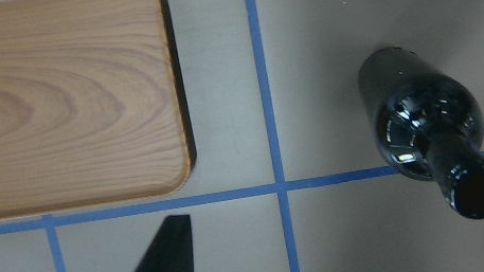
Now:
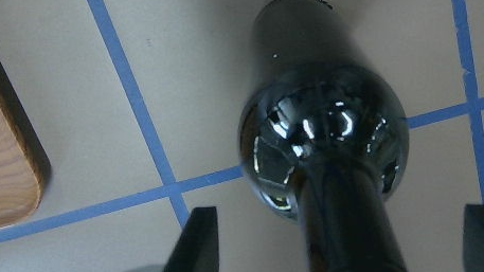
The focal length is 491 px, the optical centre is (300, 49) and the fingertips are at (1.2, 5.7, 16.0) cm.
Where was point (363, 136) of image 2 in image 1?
[458, 120]
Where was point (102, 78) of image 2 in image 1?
[248, 93]
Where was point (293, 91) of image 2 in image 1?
[412, 92]
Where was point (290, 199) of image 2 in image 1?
[415, 154]
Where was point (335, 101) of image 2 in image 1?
[440, 99]
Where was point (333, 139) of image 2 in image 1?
[439, 119]
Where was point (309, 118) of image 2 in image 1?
[424, 107]
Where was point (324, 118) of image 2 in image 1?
[433, 108]
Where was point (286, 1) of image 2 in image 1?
[389, 50]
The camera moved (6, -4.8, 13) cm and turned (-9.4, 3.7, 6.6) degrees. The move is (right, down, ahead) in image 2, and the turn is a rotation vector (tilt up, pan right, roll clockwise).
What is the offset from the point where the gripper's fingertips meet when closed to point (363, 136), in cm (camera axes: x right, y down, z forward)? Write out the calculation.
Match in image 1: (458, 120)
Lens distortion: small
Without the rotation = (458, 120) rotated by (9.4, -3.7, -6.6) degrees = (425, 22)
Shift in y = 22 - 136 = -114 px
Pixels from centre = 22 - 49 = -27 px
Depth = (focal length * move down - pixels from centre * move ahead) / shift = (491 * (-4.8) - (-27) * 13) / (-114) = (-2356.8 - (-351)) / (-114) = -2005.8 / (-114) = 17.6 cm
Right of the camera = (x - centre x) * depth / focal length = (363 - 300) * 17.6 / 491 = 2.3 cm
Down from the camera = (y - centre y) * depth / focal length = (136 - 49) * 17.6 / 491 = 3.1 cm
Offset = (right, down, depth) - fingertips = (2.3, 3.1, 17.6) - (1.2, 5.7, 16.0) = (1.1, -2.6, 1.6) cm
Between the fingers? no
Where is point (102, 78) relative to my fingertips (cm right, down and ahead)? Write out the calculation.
Match in image 1: (248, 93)
Lens distortion: small
Without the rotation = (248, 93) rotated by (9.4, -3.7, -6.6) degrees = (217, 20)
Shift in x = 217 - 102 = 115 px
Pixels from centre = 217 - 300 = -83 px
Depth = (focal length * move right - pixels from centre * move ahead) / shift = (491 * 6 - (-83) * 13) / 115 = (2946 - (-1079)) / 115 = 4025 / 115 = 35.0 cm
Right of the camera = (x - centre x) * depth / focal length = (102 - 300) * 35.0 / 491 = -14.1 cm
Down from the camera = (y - centre y) * depth / focal length = (78 - 49) * 35.0 / 491 = 2.1 cm
Offset = (right, down, depth) - fingertips = (-14.1, 2.1, 35.0) - (1.2, 5.7, 16.0) = (-15.3, -3.6, 19.0) cm
Between the fingers? no
